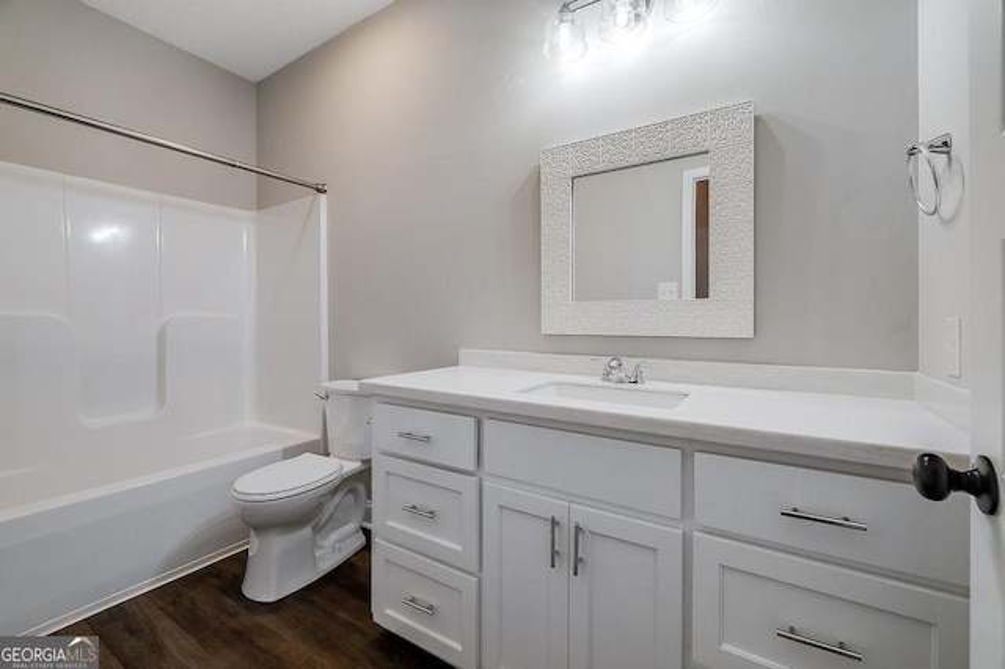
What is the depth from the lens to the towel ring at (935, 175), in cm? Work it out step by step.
Opposite edges: (930, 139), (930, 216)
Physical size across the view ~ 17.1 cm
Size in the image = 216 - 139 = 77 px
Focal length ~ 440 px
Distance = focal length * physical size / size in the image = 440 * 17.1 / 77 = 97.7 cm
